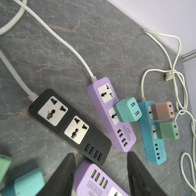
Q: By how much should the gripper move forward to bring its tips level with the green plug located at <167, 130>, in mm?
A: around 153 mm
Q: Gripper pointing at the teal plug located at <127, 109> with under 50 mm of offset from its axis? (yes/no)
A: no
Q: State the distance between the gripper fingertips and the pink plug located at <162, 110>. Answer in mm.
A: around 260 mm
